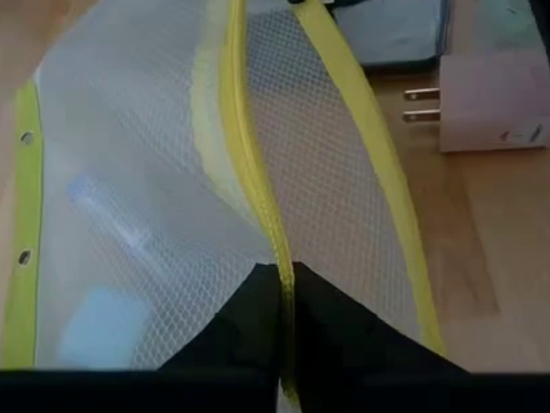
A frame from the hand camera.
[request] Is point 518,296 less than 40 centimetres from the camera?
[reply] yep
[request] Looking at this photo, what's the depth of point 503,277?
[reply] 17.5 centimetres from the camera.
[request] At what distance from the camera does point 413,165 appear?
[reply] It's about 21.1 centimetres away.
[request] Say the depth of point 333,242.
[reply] Somewhere near 20.1 centimetres.
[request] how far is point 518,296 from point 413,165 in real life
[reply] About 7.2 centimetres.
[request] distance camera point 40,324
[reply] Around 23.3 centimetres.
